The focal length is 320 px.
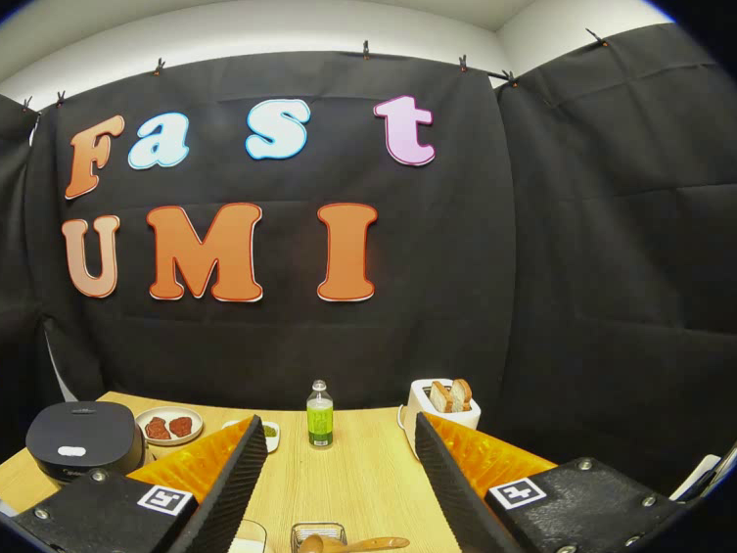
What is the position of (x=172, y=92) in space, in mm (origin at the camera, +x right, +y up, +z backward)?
(-640, 724, -726)

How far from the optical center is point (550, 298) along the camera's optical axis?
2.732 feet

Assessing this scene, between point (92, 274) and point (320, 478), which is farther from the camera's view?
point (92, 274)

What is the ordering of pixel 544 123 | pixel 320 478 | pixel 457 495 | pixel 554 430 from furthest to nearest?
pixel 544 123
pixel 554 430
pixel 320 478
pixel 457 495

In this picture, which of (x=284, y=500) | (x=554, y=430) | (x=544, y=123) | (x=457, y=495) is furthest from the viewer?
(x=544, y=123)

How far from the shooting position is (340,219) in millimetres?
852

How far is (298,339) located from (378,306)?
0.25 metres

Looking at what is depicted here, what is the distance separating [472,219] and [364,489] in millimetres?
863

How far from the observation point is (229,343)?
83.7cm

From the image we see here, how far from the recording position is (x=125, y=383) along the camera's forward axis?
798mm

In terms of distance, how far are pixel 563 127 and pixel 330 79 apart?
766 mm

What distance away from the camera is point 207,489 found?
7.1 centimetres

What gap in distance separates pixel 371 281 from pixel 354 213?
22.0 cm

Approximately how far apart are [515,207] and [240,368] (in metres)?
1.08

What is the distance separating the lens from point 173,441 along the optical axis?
1.826 feet

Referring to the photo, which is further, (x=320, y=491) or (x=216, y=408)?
(x=216, y=408)

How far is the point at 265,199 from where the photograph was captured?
817 mm

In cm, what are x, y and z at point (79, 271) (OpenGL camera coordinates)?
(-99.6, 2.4, -73.8)

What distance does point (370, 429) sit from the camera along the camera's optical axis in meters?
0.74

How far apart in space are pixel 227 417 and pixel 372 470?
0.47 meters

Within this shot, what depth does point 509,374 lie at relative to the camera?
94.3cm

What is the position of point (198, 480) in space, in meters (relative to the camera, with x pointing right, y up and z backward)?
(-0.058, -0.083, -0.075)
